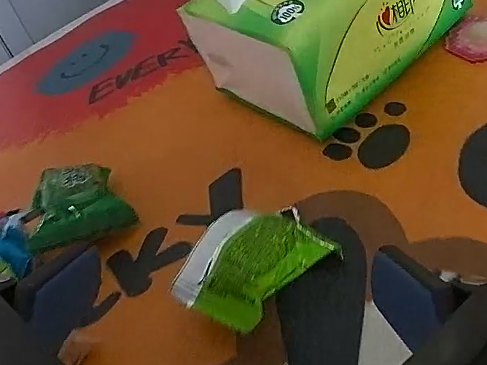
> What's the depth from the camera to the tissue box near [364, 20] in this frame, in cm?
23.8 centimeters
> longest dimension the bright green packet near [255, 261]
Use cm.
4.9 centimeters
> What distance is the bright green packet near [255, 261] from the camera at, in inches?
7.1 inches
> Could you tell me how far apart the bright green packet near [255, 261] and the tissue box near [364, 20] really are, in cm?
12.1 centimeters
